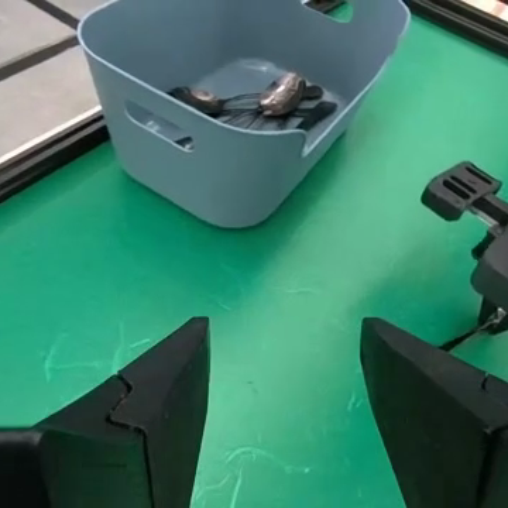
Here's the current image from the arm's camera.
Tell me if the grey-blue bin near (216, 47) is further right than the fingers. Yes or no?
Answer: No
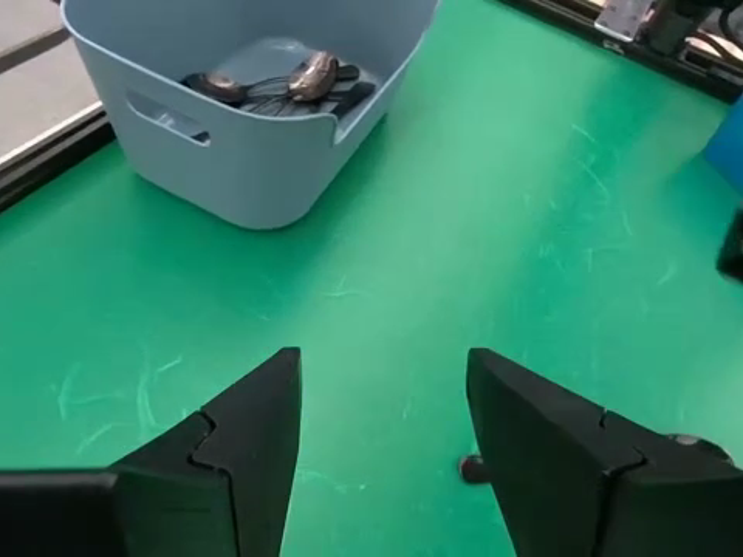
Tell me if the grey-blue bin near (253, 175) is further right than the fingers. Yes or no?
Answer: No
